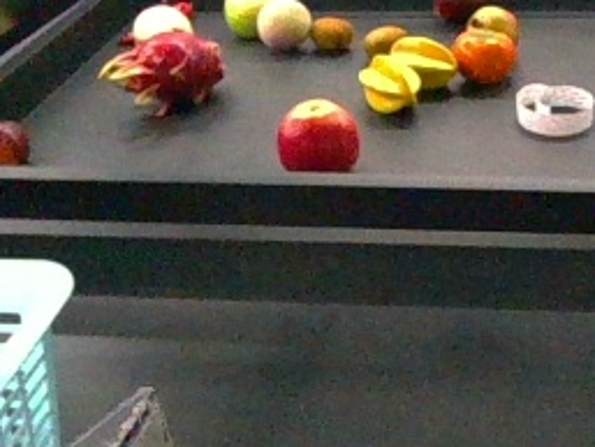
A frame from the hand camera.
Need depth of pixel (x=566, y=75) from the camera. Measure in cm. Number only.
124.5
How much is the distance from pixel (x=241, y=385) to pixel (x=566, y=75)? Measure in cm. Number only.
70.9
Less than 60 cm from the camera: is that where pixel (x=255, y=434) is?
No.
